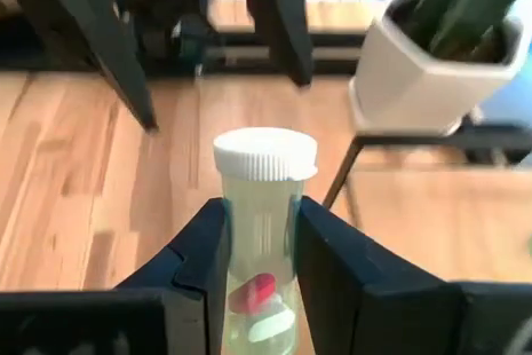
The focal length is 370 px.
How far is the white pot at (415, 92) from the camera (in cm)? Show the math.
True span ≈ 12.2 cm
Edges: (362, 50), (491, 93)
Apparent span = sqrt((491 - 362)^2 + (93 - 50)^2) = 136 px
Depth = focal length * true span / apparent span = 370 * 12.2 / 136 = 33.2 cm
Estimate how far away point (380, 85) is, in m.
0.376
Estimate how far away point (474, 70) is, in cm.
30.9
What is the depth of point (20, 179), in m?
0.393
